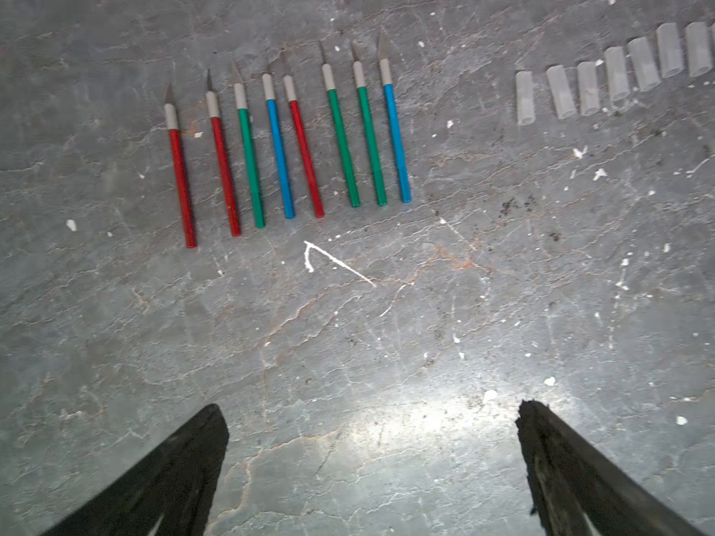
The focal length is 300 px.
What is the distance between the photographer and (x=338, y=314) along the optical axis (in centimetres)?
25.5

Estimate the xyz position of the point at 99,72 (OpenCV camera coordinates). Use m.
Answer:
(-0.222, -0.158, 0.265)

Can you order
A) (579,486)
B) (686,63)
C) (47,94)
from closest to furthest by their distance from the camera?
1. (579,486)
2. (686,63)
3. (47,94)

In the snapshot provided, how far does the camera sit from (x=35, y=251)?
0.270 meters

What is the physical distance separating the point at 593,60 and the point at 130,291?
43.6 centimetres

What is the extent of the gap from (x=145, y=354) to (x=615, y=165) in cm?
42.4

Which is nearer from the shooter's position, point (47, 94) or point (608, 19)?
point (608, 19)

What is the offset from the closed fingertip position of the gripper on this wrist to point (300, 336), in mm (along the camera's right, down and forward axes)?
(-53, 6, 160)

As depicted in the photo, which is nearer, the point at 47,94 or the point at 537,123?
the point at 537,123

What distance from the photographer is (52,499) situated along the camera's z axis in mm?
271

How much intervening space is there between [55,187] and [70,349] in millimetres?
130

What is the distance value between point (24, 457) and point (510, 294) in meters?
0.425

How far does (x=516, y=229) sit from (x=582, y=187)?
0.066 meters

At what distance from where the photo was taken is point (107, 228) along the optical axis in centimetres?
26.6

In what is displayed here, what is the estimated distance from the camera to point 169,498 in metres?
0.076

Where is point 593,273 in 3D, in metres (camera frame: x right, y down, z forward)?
(0.198, 0.004, 0.242)

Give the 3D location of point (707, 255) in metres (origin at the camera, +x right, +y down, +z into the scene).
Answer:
(0.295, -0.010, 0.236)

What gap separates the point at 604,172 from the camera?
9.49 inches

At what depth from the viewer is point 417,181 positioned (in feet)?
0.821

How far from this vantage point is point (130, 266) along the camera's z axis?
265 mm

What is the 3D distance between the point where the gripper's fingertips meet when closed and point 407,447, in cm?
18.4

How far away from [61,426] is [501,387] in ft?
1.209

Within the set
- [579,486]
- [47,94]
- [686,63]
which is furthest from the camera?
[47,94]

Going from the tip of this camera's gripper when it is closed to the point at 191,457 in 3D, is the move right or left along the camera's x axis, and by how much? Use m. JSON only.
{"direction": "left", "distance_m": 0.049}

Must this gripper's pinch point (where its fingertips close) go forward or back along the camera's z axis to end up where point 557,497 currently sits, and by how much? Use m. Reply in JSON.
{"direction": "back", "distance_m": 0.017}

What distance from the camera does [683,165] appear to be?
0.237 m
